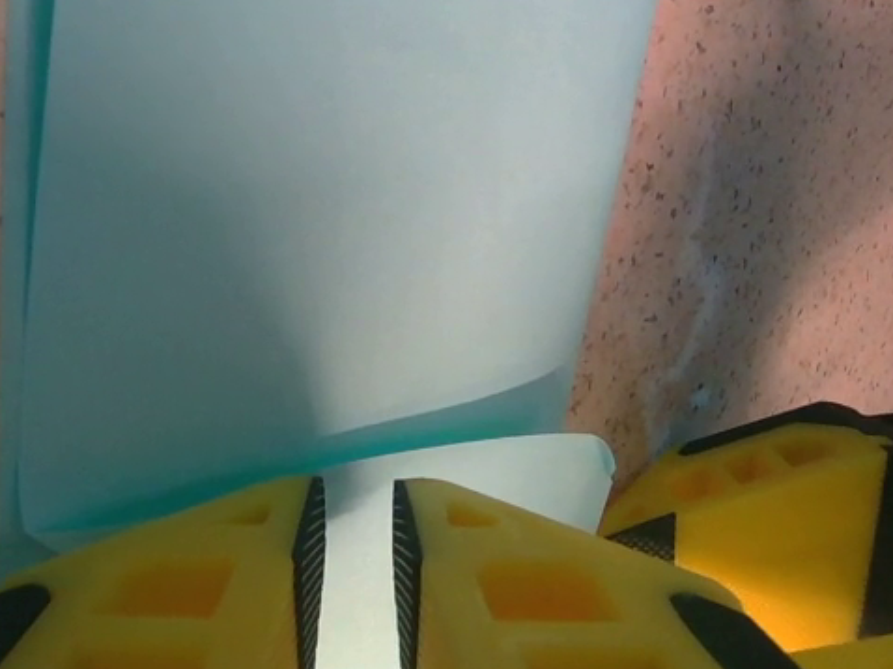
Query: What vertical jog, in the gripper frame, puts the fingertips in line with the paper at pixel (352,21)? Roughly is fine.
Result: Up 6 centimeters
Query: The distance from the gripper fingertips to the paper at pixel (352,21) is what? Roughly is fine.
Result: Approximately 6 centimeters
